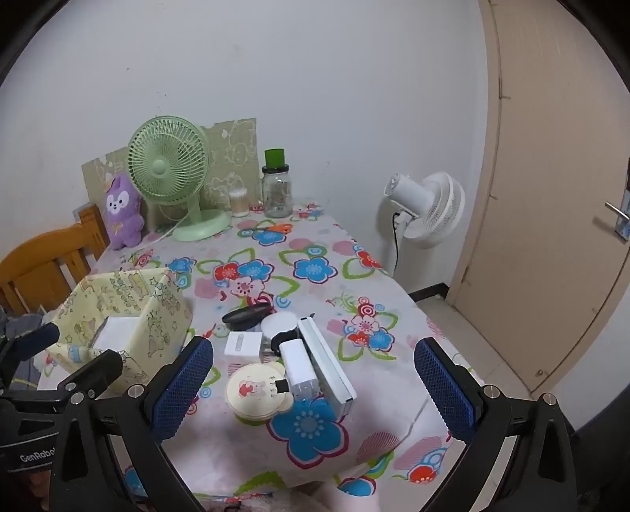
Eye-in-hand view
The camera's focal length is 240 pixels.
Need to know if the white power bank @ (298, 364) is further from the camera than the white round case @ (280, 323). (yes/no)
no
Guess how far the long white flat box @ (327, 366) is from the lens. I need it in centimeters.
Around 23.5 centimeters.
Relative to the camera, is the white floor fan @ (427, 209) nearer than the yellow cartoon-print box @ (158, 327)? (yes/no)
no
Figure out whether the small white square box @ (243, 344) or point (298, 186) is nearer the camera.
The small white square box @ (243, 344), I think.
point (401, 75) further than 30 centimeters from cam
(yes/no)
yes
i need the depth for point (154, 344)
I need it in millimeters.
I'd say 223 millimeters.
